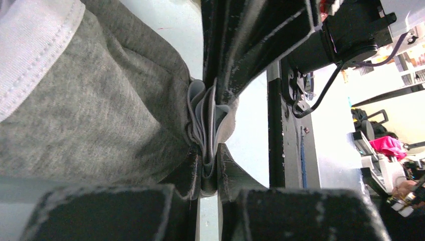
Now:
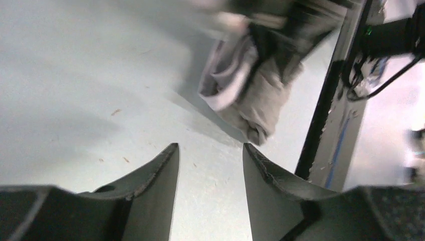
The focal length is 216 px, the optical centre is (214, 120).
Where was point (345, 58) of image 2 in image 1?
[279, 76]
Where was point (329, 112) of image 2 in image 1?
[283, 134]
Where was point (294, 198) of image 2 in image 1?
on the gripper
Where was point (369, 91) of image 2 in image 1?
[310, 104]
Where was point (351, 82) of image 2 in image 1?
[292, 97]
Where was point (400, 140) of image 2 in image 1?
[347, 144]
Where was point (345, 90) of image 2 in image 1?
[290, 107]
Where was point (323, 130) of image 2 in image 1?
[283, 155]
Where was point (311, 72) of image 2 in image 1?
[252, 95]
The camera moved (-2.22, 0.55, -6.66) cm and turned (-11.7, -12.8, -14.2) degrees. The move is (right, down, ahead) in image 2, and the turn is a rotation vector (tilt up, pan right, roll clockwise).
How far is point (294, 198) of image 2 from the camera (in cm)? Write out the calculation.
Match in image 1: it moves with the camera, so can't triangulate
Depth by eye ≈ 5.6 cm
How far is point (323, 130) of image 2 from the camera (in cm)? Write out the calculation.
Match in image 1: (283, 155)
Lens distortion: small
Without the rotation = (283, 155) rotated by (11.7, 12.8, 14.2) degrees = (332, 135)
Disparity in x = 332 - 323 = 9 px, too small to triangulate
Depth by eye ≈ 33.7 cm
